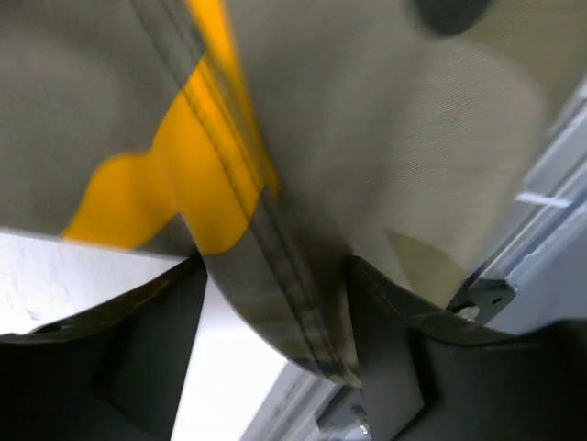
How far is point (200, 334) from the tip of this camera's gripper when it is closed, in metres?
0.067

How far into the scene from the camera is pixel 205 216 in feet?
0.373

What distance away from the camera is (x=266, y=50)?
0.311 ft

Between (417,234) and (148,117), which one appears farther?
(417,234)

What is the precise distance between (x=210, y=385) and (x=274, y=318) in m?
0.114

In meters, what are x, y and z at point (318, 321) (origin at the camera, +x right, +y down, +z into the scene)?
(0.013, 0.039, 0.145)

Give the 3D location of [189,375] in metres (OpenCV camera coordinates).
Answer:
(-0.057, 0.089, 0.212)

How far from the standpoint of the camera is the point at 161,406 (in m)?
0.103

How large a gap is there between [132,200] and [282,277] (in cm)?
5.7

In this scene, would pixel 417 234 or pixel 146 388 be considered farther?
pixel 417 234

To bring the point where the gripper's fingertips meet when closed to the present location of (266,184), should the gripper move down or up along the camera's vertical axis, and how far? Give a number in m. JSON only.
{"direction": "up", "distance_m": 0.029}

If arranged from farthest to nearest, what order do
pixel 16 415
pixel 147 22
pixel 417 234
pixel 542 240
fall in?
pixel 542 240 > pixel 417 234 > pixel 147 22 > pixel 16 415

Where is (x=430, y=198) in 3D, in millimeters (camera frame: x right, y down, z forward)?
(54, -9, 134)

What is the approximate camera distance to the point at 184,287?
0.409 feet

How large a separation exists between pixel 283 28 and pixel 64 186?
0.079m

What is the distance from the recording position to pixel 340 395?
29.0 cm

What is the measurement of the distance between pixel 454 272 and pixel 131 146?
0.451 feet

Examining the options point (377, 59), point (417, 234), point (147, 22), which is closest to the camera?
point (147, 22)

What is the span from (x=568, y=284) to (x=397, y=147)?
0.220m

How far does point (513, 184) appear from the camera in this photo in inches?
5.32

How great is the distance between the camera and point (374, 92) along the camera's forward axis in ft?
0.363

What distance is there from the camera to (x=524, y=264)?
22.0 centimetres

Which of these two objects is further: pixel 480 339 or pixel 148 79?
pixel 148 79

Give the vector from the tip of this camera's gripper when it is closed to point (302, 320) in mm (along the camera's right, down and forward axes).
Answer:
(12, 21, -6)

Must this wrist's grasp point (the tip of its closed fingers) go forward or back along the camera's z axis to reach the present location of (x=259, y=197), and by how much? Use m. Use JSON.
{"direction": "back", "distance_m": 0.037}

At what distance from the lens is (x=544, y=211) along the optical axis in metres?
0.188

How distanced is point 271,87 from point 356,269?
6.8 cm
